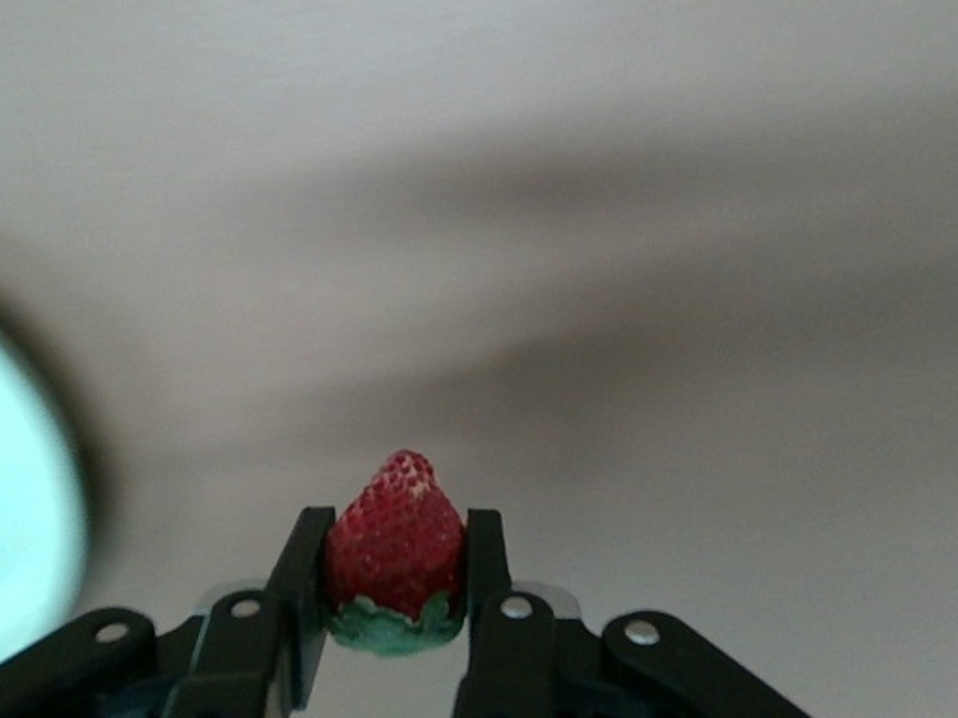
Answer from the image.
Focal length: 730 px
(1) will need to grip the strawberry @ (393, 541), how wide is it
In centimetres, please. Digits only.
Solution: 3
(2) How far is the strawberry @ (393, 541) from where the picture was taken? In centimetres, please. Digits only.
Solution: 14
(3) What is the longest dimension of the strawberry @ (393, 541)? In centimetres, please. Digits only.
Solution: 4
